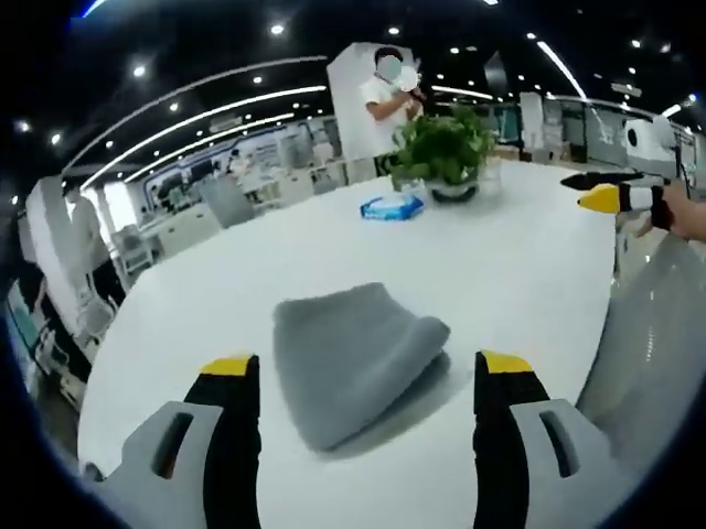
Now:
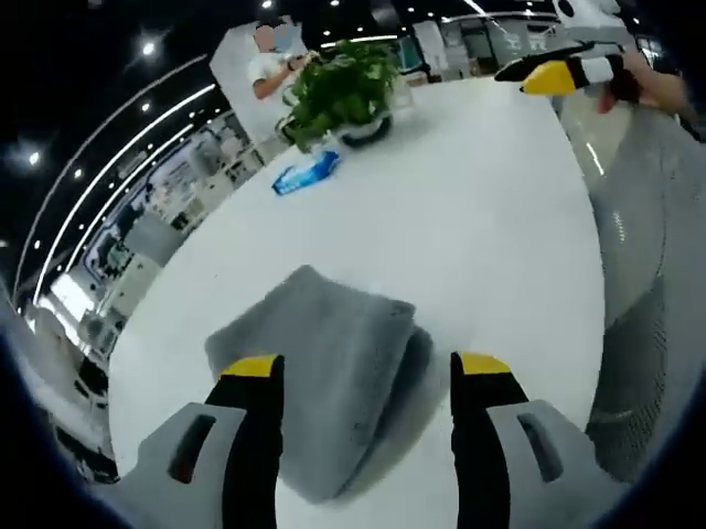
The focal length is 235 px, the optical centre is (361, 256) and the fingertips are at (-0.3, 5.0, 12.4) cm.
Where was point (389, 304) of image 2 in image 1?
[435, 322]
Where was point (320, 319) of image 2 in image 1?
[378, 321]
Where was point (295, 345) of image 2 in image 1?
[351, 333]
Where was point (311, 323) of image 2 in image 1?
[371, 322]
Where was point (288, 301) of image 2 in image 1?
[359, 301]
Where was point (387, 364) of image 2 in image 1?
[417, 363]
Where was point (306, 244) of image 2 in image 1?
[378, 265]
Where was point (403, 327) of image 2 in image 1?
[440, 340]
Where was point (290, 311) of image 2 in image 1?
[358, 309]
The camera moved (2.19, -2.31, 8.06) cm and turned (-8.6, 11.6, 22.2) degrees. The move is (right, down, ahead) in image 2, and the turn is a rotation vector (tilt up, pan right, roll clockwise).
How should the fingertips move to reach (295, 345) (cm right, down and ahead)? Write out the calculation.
Same point in image 1: (351, 333)
Lens distortion: too large to triangulate
Depth ≈ 18.5 cm
Right of the camera ≈ -5.7 cm
Down from the camera ≈ 7.6 cm
From the fingertips = (right, down, depth) - fingertips = (-5.7, 7.6, 18.5) - (-0.3, 5.0, 12.4) = (-5.4, 2.6, 6.1) cm
Between the fingers? no
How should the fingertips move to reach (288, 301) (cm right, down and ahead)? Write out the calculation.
Same point in image 1: (359, 301)
Lens distortion: too large to triangulate
Depth ≈ 21.6 cm
Right of the camera ≈ -7.1 cm
Down from the camera ≈ 4.3 cm
From the fingertips = (right, down, depth) - fingertips = (-7.1, 4.3, 21.6) - (-0.3, 5.0, 12.4) = (-6.8, -0.7, 9.2) cm
Between the fingers? no
